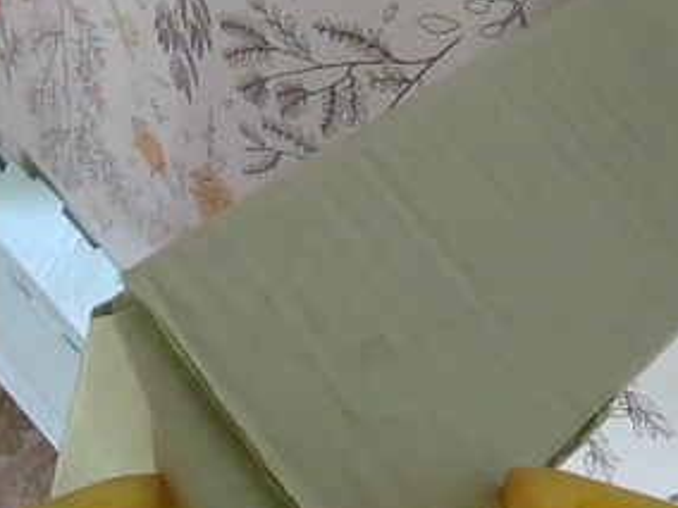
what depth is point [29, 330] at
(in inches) 20.7
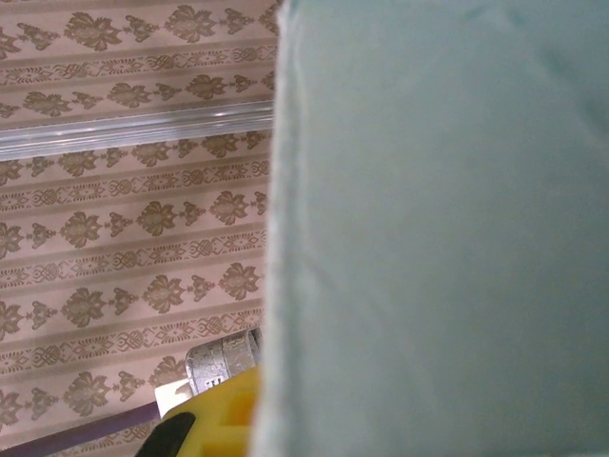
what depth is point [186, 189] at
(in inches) 28.1
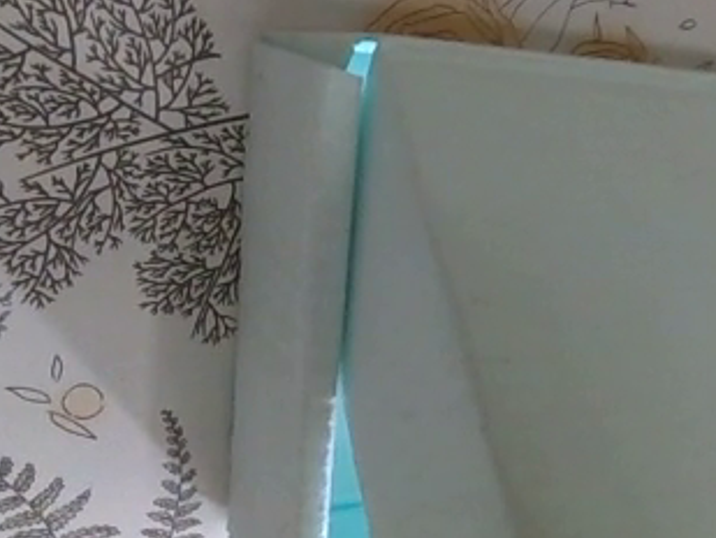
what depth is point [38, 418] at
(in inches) 6.7
